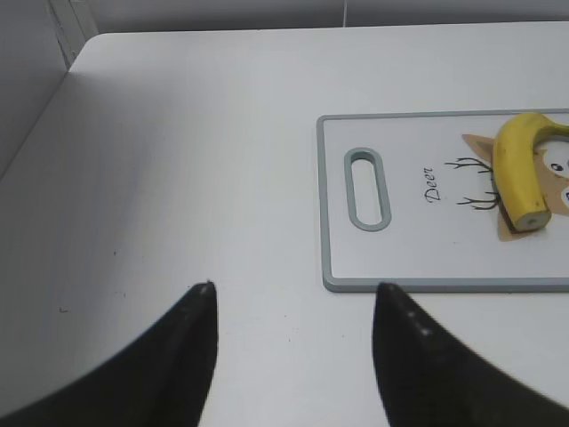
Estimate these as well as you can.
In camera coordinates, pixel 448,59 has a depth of 0.60 meters.
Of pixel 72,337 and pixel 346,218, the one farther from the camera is pixel 346,218.
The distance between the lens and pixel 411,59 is 0.60 meters.
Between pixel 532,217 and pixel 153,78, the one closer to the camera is pixel 532,217.
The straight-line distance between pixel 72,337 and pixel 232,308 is 0.13 meters.
